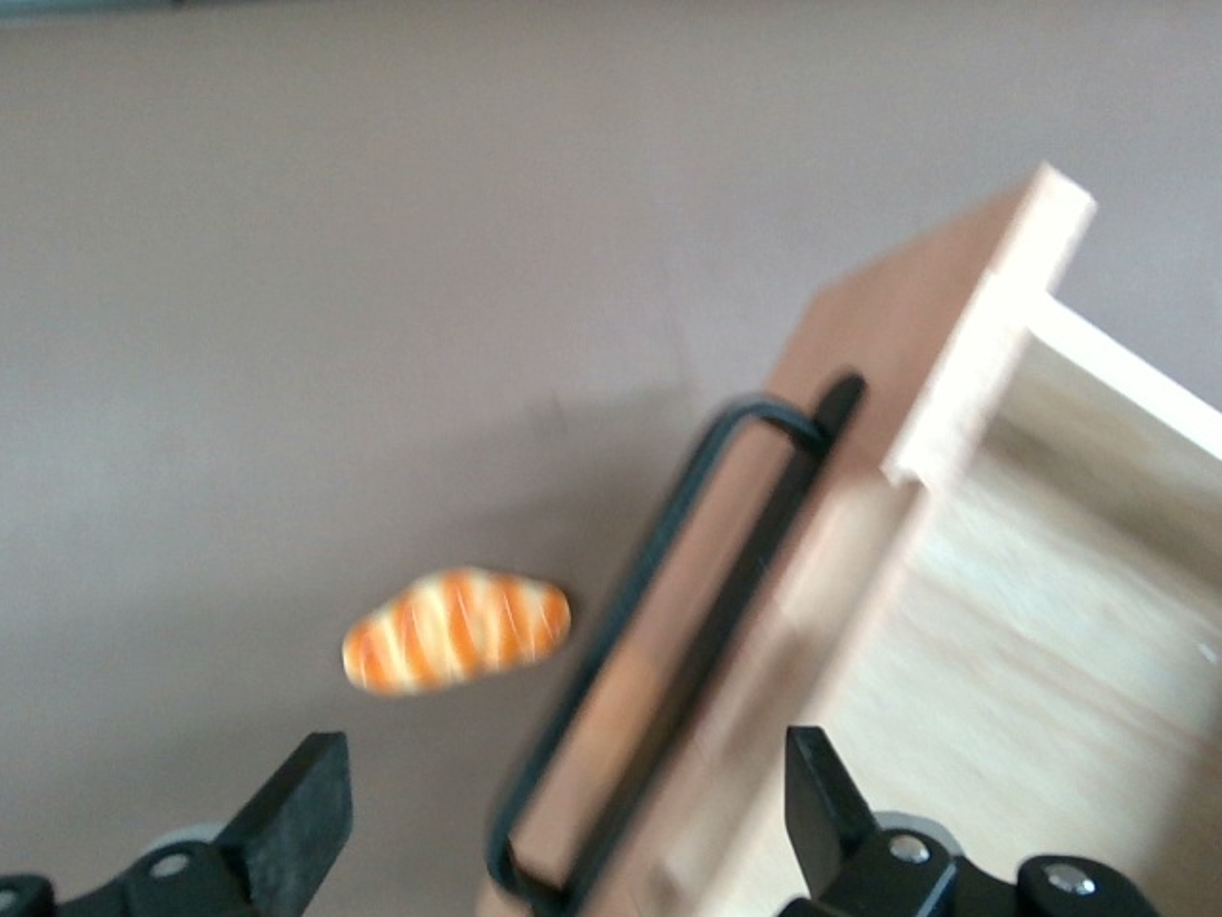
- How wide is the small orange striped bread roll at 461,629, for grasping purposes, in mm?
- 66mm
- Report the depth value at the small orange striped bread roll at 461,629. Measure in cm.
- 42.7cm
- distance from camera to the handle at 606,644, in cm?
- 21.2cm
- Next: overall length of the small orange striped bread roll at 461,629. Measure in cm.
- 13.2cm
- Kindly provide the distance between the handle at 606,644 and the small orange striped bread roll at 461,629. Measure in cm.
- 23.6cm
